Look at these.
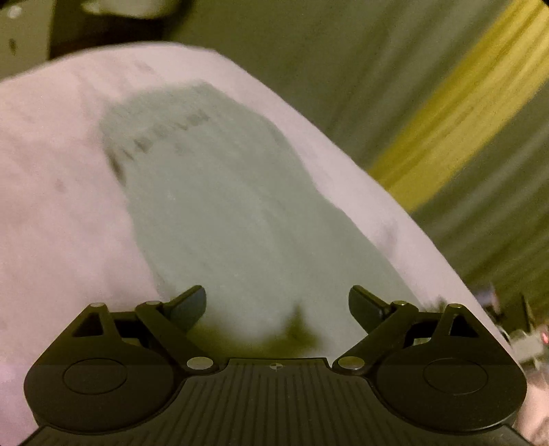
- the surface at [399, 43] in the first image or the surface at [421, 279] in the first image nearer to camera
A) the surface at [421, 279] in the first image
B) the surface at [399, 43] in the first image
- A
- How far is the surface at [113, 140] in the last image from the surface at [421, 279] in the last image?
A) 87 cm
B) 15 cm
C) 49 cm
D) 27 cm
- C
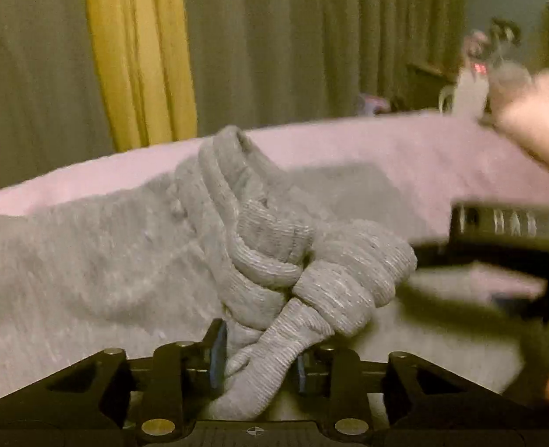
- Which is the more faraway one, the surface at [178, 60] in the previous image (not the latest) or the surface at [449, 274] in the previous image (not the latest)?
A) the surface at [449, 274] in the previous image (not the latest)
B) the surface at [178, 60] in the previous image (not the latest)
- A
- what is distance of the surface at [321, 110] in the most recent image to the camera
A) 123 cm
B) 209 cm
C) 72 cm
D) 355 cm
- A
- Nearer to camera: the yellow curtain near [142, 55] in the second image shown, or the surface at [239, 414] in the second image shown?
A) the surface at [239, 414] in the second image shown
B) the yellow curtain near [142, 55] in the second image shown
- A
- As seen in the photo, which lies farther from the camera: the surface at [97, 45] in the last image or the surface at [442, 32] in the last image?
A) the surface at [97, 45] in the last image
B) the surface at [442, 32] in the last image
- B
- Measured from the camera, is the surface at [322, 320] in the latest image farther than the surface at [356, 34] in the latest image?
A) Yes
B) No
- B
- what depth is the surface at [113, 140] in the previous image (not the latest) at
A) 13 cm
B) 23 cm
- B
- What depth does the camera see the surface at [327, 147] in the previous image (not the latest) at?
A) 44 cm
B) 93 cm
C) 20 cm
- A
